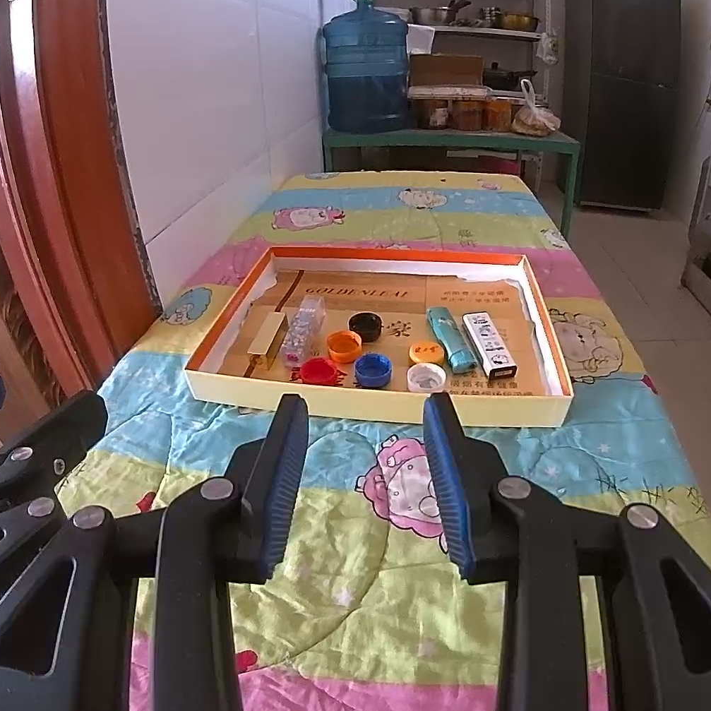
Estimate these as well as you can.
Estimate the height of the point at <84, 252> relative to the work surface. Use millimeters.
109 millimeters

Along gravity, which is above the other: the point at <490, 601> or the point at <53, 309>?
the point at <53, 309>

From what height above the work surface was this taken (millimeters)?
246 millimeters

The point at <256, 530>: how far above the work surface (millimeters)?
172 millimeters

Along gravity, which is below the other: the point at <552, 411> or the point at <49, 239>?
the point at <552, 411>

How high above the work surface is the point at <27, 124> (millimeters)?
242 millimeters

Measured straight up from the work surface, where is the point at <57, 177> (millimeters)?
186 millimeters

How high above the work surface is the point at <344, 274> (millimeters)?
0 millimeters

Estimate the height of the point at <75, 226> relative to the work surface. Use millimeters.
137 millimeters

